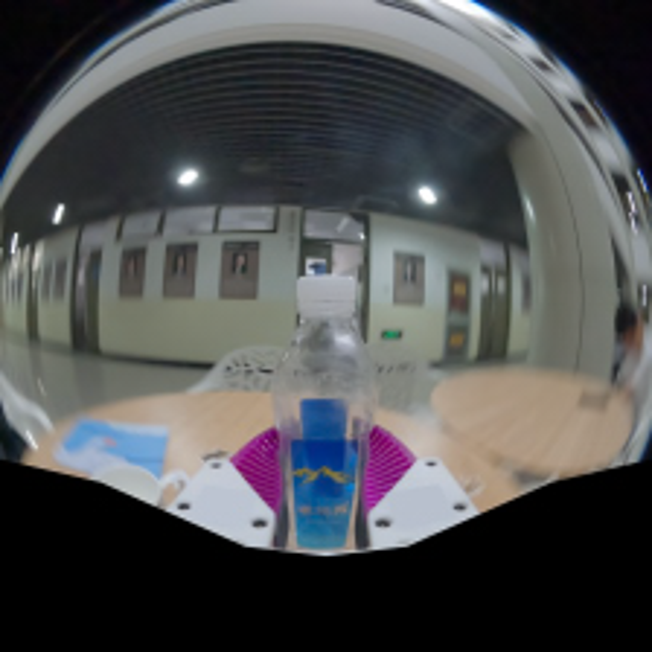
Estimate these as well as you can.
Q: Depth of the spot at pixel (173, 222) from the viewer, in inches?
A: 137.5 in
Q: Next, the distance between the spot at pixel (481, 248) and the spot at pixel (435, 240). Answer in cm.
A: 141.8 cm
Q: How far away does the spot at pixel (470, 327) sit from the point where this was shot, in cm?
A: 512.8 cm
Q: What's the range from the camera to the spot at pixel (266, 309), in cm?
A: 416.8 cm
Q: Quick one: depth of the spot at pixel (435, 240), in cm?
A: 468.5 cm
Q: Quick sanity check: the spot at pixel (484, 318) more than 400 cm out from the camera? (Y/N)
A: Y
